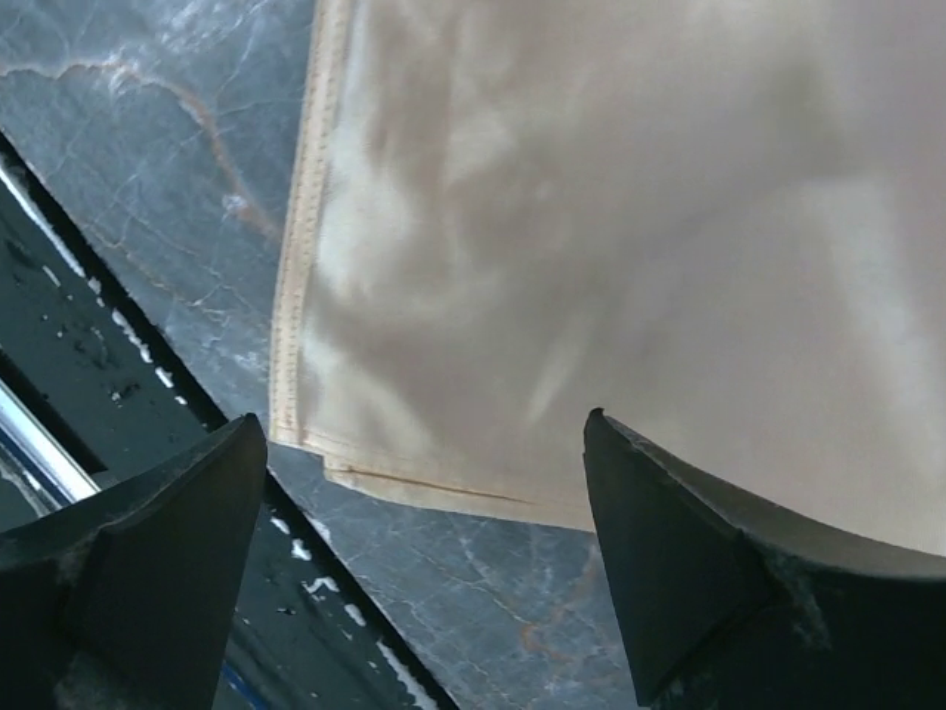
* **the cloth near (x=679, y=213) lateral offset from jaws (centimetres):** right by 7
